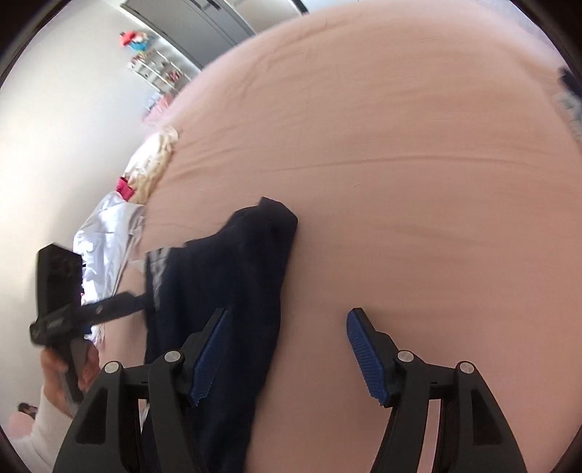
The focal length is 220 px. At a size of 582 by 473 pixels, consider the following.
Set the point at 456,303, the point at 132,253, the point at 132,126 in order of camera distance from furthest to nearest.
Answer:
the point at 132,126, the point at 132,253, the point at 456,303

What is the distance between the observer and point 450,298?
8.8 centimetres

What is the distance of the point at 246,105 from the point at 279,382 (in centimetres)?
34.4

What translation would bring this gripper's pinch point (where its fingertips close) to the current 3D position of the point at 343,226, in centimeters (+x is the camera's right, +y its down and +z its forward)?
(3.1, -5.2, 0.4)

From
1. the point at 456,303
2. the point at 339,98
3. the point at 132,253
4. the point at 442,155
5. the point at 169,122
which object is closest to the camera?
the point at 456,303

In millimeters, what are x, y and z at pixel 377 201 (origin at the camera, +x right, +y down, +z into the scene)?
(52, -30, 126)

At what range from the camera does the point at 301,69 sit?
0.247 m

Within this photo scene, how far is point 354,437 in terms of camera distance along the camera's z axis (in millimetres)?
84

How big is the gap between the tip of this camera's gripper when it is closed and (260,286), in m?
0.027

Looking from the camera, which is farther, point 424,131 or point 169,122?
point 169,122

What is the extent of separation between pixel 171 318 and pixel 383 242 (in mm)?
176

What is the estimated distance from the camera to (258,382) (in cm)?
12.3

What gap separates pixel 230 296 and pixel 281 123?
0.180 meters

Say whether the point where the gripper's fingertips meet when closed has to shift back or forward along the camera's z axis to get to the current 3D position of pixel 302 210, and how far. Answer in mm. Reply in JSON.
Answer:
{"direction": "forward", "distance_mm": 25}

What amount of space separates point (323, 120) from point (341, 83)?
65 mm

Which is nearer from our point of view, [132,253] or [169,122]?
[132,253]

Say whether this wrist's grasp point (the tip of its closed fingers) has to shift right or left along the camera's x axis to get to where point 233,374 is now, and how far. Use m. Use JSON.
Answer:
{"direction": "left", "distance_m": 0.039}

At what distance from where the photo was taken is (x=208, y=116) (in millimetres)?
360

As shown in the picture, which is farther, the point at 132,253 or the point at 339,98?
the point at 132,253

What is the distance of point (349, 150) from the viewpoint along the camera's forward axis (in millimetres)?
150

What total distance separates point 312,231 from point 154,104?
2346 millimetres

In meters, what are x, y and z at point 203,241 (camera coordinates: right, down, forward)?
(-0.075, -0.009, 0.184)

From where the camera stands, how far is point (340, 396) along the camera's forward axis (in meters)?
0.098

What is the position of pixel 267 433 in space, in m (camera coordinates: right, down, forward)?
(-0.015, 0.115, 0.108)

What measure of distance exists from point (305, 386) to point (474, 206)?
0.456ft

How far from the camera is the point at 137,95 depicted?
4.793ft

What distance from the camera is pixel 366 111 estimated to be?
0.509 feet
